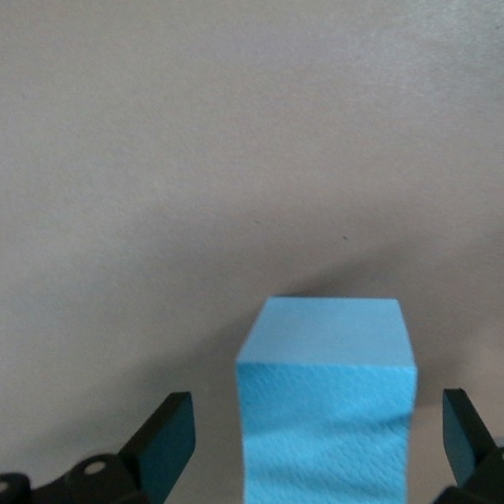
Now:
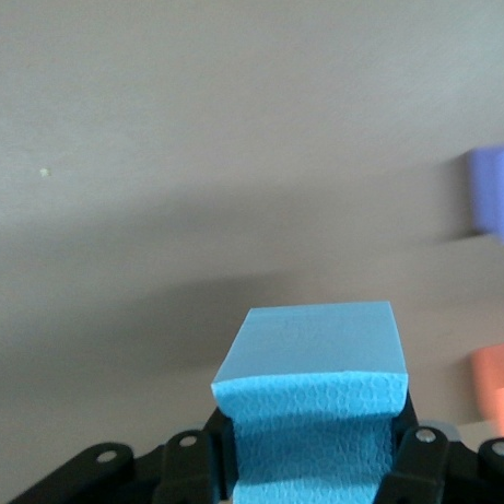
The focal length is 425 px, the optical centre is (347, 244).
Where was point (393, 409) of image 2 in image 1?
on the gripper
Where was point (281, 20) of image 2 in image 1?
out of view
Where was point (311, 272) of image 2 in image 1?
[400, 177]
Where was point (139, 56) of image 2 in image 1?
out of view
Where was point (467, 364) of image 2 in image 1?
out of view
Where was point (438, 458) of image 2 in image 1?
on the gripper
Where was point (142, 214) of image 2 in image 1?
[89, 151]
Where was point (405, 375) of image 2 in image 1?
moved
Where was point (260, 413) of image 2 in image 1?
moved
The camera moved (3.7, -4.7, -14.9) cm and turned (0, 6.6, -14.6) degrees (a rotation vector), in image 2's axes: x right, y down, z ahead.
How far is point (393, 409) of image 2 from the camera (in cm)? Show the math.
In image 1: it moves with the camera, so can't triangulate
Estimated depth ≈ 12.9 cm
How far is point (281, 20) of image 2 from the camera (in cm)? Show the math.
In image 1: out of view, so can't triangulate
Estimated depth ≈ 28.6 cm
